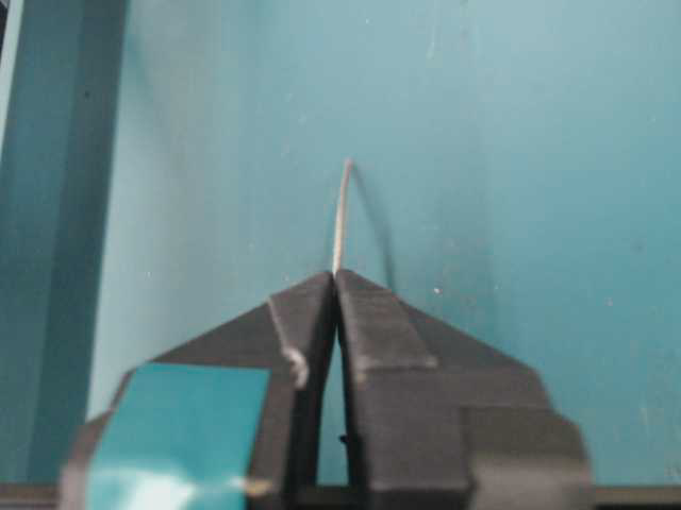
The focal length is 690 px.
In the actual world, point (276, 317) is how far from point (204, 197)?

3.8 in

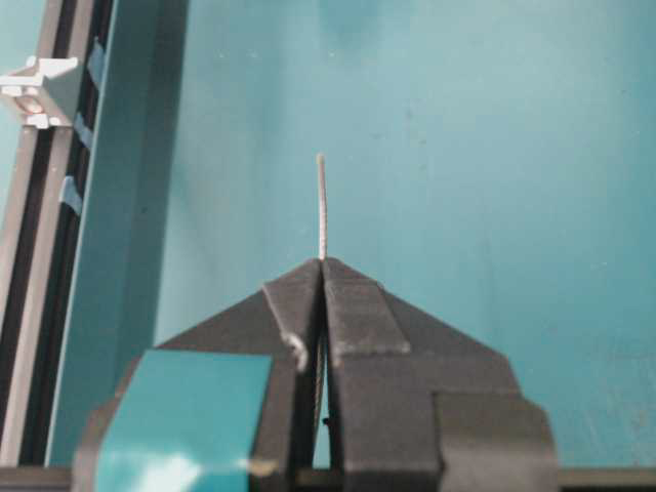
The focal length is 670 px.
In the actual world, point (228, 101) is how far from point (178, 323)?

3.9 in

